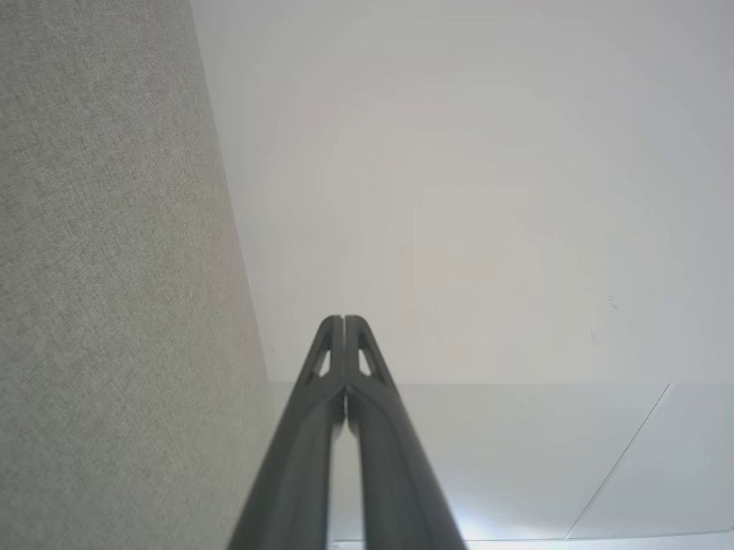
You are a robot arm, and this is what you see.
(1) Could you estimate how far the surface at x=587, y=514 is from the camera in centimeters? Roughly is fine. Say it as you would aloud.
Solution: Ninety-eight centimetres
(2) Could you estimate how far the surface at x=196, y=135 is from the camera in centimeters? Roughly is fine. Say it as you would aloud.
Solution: Thirty-one centimetres
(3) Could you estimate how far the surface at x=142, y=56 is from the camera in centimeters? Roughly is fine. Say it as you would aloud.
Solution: Twenty-two centimetres
